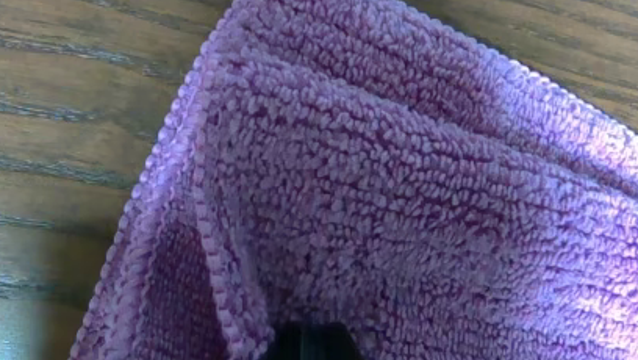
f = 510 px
How far are pixel x=75, y=52 and pixel x=144, y=143 from each other in centimeters? Leave out the unit. -> 2.1
Determine the distance from pixel x=546, y=301 to pixel x=563, y=235. Measure in centimeters. Leave out the unit. -> 1.4
Pixel x=577, y=249 and pixel x=261, y=86: which of them is farther from the lens? -> pixel x=577, y=249
Could you estimate how far pixel x=144, y=143 is from the camera in centimeters? Leave out the unit. -> 9.5
